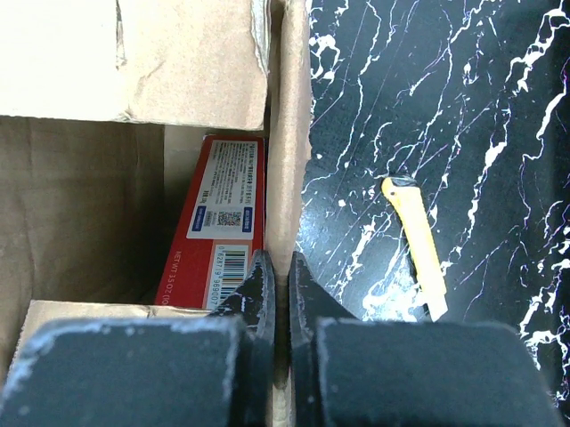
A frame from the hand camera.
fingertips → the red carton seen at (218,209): 74 millimetres
